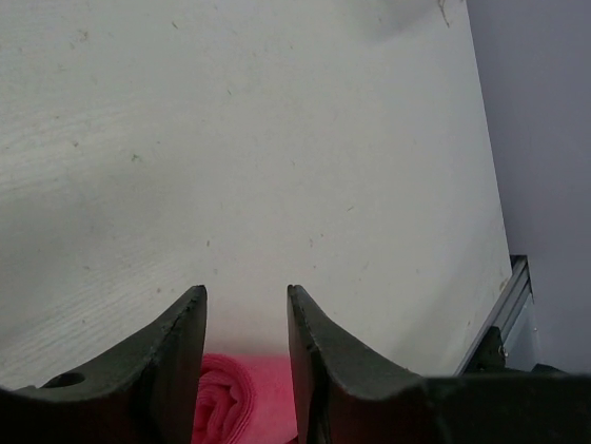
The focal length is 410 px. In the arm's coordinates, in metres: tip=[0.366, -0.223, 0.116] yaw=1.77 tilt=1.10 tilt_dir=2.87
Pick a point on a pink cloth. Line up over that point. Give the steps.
Pink cloth: pixel (245, 416)
Where the gripper would land: (125, 275)
Offset right in the picture: about 0.044 m
Offset up in the picture: about -0.071 m
Picture right, in the arm's axes = (cos(yaw), sin(yaw)) = (cos(1.77), sin(1.77)) = (-0.198, 0.980)
Picture up, in the arm's axes = (-sin(yaw), cos(yaw)) = (-0.980, -0.198)
Move = offset right * picture right + offset up * picture up = 0.044 * (-0.198, 0.980) + (-0.071) * (-0.980, -0.198) = (0.061, 0.057) m
Goal = tip + move = (0.366, -0.223) + (0.061, 0.057) = (0.427, -0.166) m
Distance to move = sqrt(0.061^2 + 0.057^2) = 0.083 m
Already lined up (within 0.02 m)? 0.083 >= 0.02, so no
